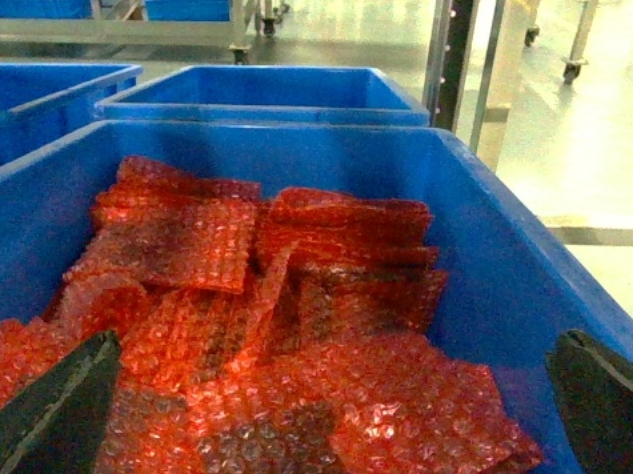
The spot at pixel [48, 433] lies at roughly 7.2 centimeters from the camera.
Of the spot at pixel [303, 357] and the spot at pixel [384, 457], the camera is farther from the spot at pixel [303, 357].
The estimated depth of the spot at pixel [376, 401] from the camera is 25.2 centimeters.
